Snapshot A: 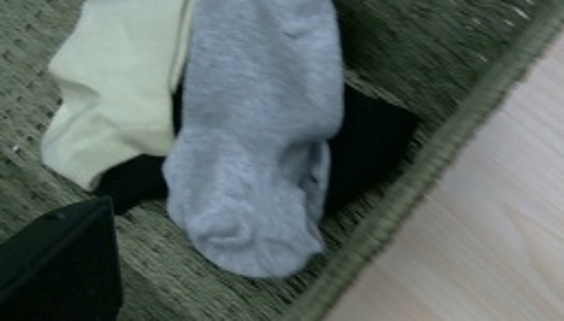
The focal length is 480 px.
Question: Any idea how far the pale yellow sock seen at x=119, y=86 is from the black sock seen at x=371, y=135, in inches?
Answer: 5

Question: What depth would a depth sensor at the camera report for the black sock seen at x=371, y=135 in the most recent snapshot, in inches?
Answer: 9

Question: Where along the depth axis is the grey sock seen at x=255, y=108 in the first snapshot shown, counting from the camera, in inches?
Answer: 8

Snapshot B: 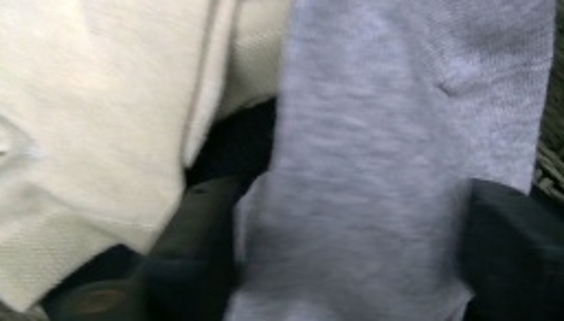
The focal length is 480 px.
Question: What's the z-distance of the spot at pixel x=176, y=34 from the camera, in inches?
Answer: 4

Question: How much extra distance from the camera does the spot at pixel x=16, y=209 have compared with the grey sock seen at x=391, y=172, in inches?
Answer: 2

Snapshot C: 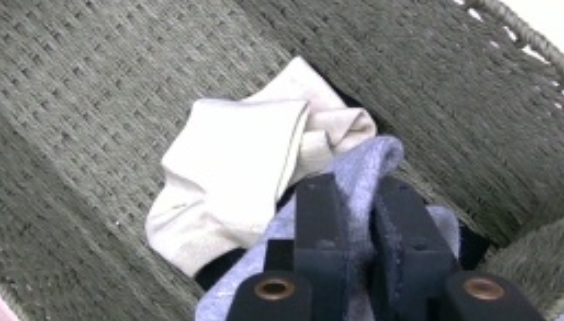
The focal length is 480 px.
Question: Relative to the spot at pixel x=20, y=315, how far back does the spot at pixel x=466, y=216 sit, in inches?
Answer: 2

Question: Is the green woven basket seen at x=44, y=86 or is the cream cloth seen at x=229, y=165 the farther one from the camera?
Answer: green woven basket

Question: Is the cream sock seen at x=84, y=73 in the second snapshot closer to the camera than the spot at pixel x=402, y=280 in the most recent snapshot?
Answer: no

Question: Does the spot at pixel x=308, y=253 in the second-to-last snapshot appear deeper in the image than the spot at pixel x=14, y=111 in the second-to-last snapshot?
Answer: no

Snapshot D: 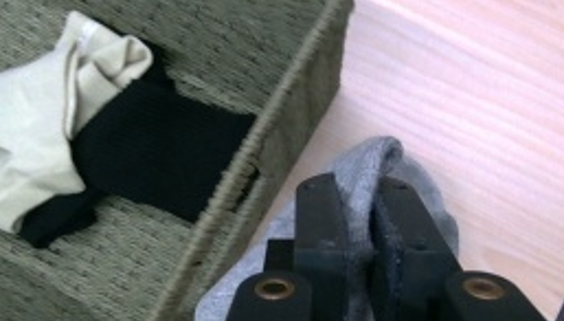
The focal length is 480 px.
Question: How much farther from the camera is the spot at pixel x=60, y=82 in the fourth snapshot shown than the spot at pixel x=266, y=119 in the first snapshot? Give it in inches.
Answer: 3

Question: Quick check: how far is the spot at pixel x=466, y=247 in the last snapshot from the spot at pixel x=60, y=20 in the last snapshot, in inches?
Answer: 13

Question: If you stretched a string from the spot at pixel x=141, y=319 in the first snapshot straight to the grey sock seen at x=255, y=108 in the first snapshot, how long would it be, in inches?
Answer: 6

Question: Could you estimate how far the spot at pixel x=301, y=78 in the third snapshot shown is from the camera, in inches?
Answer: 12

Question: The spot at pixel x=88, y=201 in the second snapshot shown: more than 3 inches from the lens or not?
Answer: yes

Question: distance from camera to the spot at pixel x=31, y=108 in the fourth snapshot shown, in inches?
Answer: 12

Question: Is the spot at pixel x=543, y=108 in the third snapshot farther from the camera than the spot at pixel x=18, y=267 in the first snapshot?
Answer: yes

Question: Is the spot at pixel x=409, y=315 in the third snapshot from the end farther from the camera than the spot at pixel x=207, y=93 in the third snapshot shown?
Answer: no

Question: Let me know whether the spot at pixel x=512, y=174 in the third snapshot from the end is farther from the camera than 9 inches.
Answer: no

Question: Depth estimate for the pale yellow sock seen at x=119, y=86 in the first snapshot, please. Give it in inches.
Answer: 10

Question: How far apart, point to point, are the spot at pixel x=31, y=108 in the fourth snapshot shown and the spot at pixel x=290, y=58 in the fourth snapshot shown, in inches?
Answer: 7

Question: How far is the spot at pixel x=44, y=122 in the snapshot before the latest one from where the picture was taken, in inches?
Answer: 13

